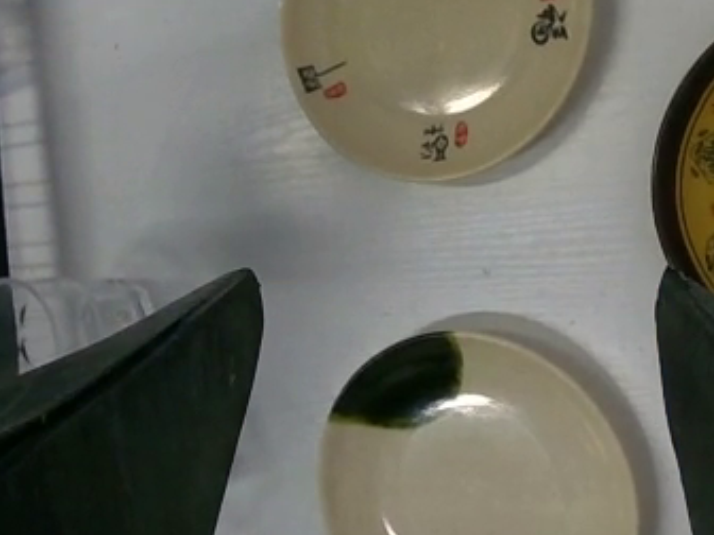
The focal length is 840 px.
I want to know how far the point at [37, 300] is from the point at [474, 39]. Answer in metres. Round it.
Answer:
approx. 0.29 metres
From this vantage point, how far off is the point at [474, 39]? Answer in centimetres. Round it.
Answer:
approx. 37 centimetres
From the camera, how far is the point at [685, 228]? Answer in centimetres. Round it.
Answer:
approx. 32 centimetres
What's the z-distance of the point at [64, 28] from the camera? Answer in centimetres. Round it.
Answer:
approx. 49 centimetres
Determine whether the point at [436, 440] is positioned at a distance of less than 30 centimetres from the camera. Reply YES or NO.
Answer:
NO
